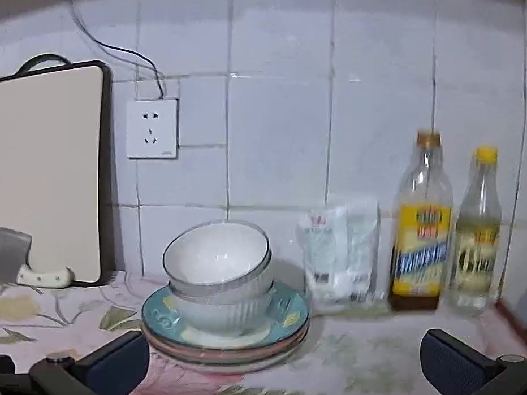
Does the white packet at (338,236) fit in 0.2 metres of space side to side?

Yes.

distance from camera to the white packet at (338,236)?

0.603 metres.

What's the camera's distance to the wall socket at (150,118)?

0.610 metres.

